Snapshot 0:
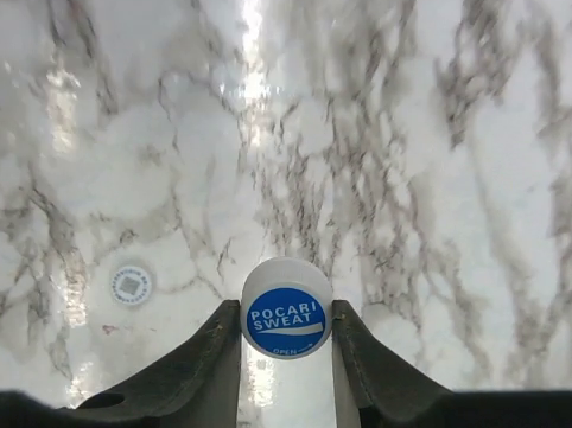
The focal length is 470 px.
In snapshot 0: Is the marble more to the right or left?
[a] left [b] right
[b] right
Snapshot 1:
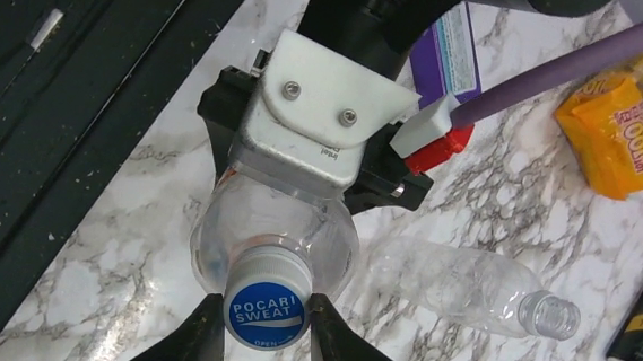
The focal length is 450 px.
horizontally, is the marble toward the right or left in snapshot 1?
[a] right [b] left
[a] right
